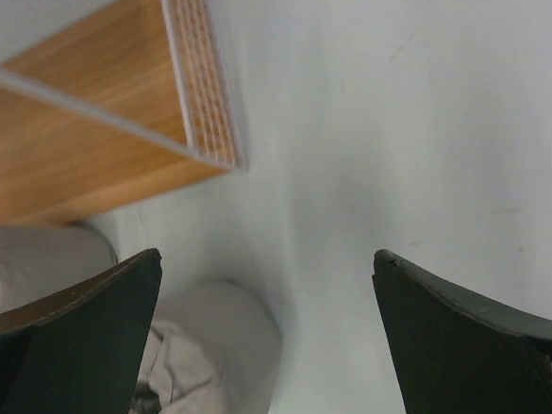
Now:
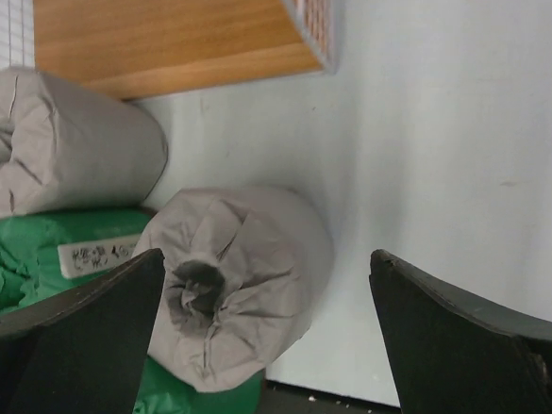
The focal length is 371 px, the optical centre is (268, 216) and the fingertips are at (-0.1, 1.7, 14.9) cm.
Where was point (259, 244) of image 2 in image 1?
[180, 358]
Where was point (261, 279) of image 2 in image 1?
[187, 390]
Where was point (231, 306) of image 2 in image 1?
out of view
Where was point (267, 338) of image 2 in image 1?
out of view
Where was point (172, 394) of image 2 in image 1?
out of view
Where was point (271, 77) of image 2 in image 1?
[196, 182]
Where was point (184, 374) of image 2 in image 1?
out of view
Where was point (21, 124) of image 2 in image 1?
out of view
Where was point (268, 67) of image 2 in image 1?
[190, 176]
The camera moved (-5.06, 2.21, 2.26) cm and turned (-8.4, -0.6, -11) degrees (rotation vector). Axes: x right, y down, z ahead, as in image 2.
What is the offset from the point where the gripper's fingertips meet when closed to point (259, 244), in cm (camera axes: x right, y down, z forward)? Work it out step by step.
In image 1: (180, 358)
Lens distortion: small
Without the rotation = (180, 358) rotated by (8.4, 0.6, 11) degrees = (168, 281)
Shift in x = 168 - 259 = -91 px
Pixels from centre = 168 - 268 = -100 px
Depth = (focal length * move right - pixels from centre * move ahead) / shift = (371 * (-5.06) - (-100) * 2.26) / (-91) = (-1877.26 - (-226)) / (-91) = -1651.26 / (-91) = 18.1 cm
Right of the camera = (x - centre x) * depth / focal length = (259 - 268) * 18.1 / 371 = -0.4 cm
Down from the camera = (y - centre y) * depth / focal length = (244 - 216) * 18.1 / 371 = 1.4 cm
Offset = (right, down, depth) - fingertips = (-0.4, 1.4, 18.1) - (-0.1, 1.7, 14.9) = (-0.3, -0.3, 3.2) cm
Between the fingers? no
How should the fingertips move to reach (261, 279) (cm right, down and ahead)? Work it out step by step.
In image 1: (187, 390)
Lens distortion: small
Without the rotation = (187, 390) rotated by (8.4, 0.6, 11) degrees = (170, 311)
Shift in x = 170 - 261 = -91 px
Pixels from centre = 170 - 268 = -98 px
Depth = (focal length * move right - pixels from centre * move ahead) / shift = (371 * (-5.06) - (-98) * 2.26) / (-91) = (-1877.26 - (-221.48)) / (-91) = -1655.78 / (-91) = 18.2 cm
Right of the camera = (x - centre x) * depth / focal length = (261 - 268) * 18.2 / 371 = -0.3 cm
Down from the camera = (y - centre y) * depth / focal length = (279 - 216) * 18.2 / 371 = 3.1 cm
Offset = (right, down, depth) - fingertips = (-0.3, 3.1, 18.2) - (-0.1, 1.7, 14.9) = (-0.2, 1.4, 3.3) cm
Between the fingers? no
